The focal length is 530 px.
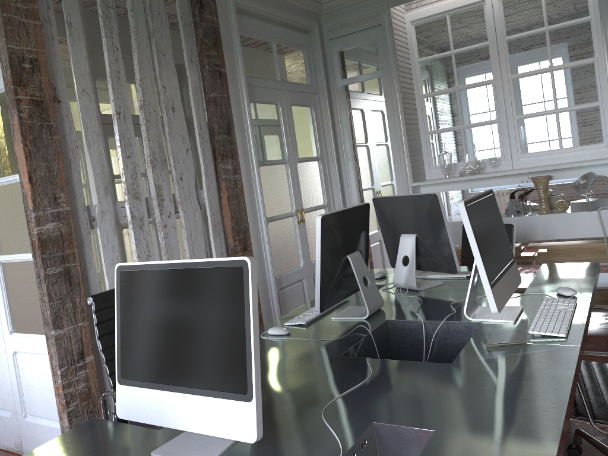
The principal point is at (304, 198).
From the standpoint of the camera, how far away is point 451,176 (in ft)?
14.9

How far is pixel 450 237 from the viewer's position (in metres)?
2.56

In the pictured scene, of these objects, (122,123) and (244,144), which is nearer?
(122,123)

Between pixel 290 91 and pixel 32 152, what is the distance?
229 cm

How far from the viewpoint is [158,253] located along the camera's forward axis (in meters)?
4.85

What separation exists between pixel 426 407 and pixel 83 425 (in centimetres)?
102

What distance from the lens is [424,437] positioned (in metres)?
1.28

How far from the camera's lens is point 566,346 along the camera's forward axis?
1665 mm

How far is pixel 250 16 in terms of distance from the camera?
3895 millimetres

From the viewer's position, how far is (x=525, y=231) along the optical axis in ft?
13.0

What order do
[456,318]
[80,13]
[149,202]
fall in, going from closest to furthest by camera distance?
[456,318], [80,13], [149,202]

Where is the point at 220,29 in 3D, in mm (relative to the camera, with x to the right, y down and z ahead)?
(-551, -1115, 3475)

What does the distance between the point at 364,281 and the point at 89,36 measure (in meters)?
3.23

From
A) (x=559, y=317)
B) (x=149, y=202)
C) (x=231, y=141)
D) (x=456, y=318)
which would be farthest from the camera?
(x=231, y=141)

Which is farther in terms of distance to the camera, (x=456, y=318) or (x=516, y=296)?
(x=516, y=296)

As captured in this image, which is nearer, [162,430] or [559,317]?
[162,430]

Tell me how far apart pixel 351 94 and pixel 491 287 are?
3516mm

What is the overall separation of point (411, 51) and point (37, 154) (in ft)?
10.9

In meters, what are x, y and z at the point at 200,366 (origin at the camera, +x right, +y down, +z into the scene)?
(-0.25, 0.41, 1.28)

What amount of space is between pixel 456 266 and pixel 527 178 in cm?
188

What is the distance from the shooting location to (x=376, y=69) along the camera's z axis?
14.7 ft

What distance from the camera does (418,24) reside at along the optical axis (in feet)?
15.0

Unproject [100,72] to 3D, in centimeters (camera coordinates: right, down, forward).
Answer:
(-174, -108, 451)
